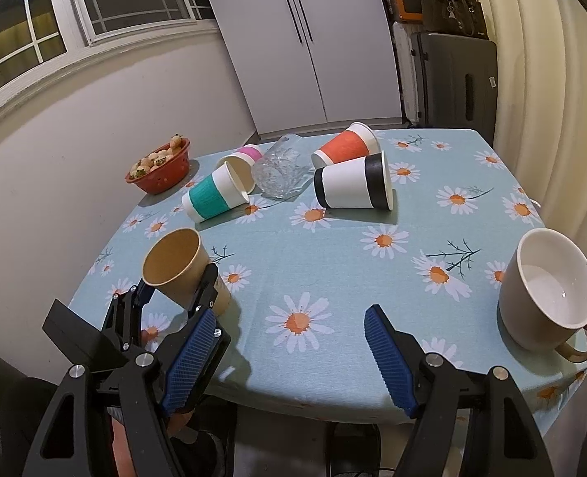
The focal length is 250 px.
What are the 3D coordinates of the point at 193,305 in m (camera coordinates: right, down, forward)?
(-0.084, 0.056, 0.196)

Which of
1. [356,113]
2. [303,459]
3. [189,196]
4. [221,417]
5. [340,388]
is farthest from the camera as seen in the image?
[356,113]

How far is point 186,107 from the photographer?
1.044 metres

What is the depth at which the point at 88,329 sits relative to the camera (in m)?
0.100

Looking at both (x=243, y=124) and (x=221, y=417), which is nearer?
(x=221, y=417)

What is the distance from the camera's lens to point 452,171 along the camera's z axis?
332mm

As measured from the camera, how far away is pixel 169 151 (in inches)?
22.39

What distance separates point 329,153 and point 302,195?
74 millimetres

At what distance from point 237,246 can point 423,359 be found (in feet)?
0.955

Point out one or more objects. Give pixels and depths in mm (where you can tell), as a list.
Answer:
- pale-blue daisy-print cloth [332,256]: 280 mm
- beige mug [546,289]

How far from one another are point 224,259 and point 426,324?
0.819 feet

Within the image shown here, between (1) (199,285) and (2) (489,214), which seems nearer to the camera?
(1) (199,285)

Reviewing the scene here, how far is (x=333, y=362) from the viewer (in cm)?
19.5

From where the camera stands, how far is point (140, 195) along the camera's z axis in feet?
2.730

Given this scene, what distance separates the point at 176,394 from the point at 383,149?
0.463 meters

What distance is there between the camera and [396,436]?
393 millimetres

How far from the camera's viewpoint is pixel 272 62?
1.297m

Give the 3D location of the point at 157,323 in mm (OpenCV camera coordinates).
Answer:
(-169, 105, 270)
